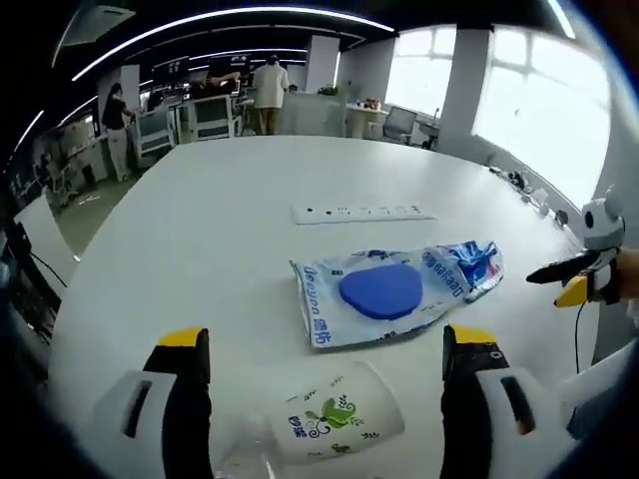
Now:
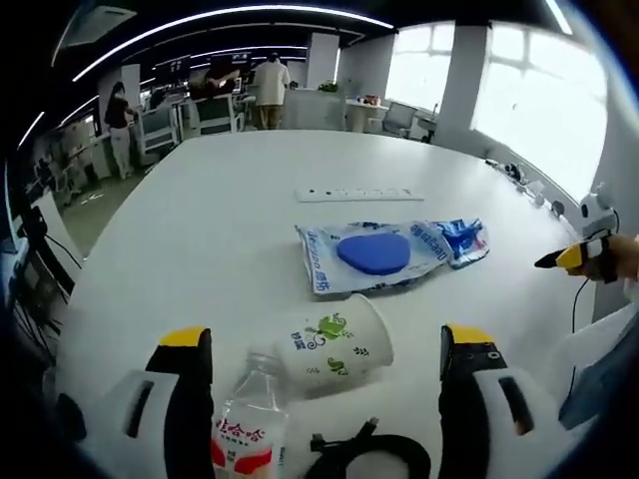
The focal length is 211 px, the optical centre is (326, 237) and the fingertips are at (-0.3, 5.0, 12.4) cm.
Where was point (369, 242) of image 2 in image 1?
[377, 278]
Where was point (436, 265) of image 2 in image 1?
[452, 304]
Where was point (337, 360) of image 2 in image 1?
[343, 445]
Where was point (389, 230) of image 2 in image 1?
[399, 260]
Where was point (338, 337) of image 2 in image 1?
[346, 426]
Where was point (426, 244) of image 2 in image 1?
[440, 278]
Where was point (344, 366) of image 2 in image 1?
[350, 448]
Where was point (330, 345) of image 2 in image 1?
[336, 433]
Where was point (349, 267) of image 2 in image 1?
[354, 311]
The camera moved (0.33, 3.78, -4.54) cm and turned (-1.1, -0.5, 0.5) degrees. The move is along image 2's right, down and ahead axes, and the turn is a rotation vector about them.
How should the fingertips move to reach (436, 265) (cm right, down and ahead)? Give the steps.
Match in image 1: (452, 304)
Lens distortion: too large to triangulate
Depth ≈ 26.1 cm
Right of the camera ≈ 15.2 cm
Down from the camera ≈ 3.9 cm
From the fingertips = (right, down, depth) − fingertips = (15.2, 3.9, 26.1) − (-0.3, 5.0, 12.4) = (15.5, -1.1, 13.7) cm
Would the fingertips close on that exact spot? no
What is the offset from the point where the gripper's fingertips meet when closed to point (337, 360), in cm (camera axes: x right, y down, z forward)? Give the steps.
Match in image 1: (343, 445)
Lens distortion: too large to triangulate
Depth ≈ 13.5 cm
Right of the camera ≈ 0.8 cm
Down from the camera ≈ 9.0 cm
From the fingertips = (right, down, depth) − fingertips = (0.8, 9.0, 13.5) − (-0.3, 5.0, 12.4) = (1.1, 4.0, 1.1) cm
Would the fingertips close on that exact spot? no
